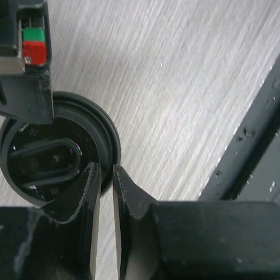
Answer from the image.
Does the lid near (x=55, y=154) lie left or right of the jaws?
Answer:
Left for the lid near (x=55, y=154).
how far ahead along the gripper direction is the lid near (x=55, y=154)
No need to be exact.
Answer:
1cm forward.
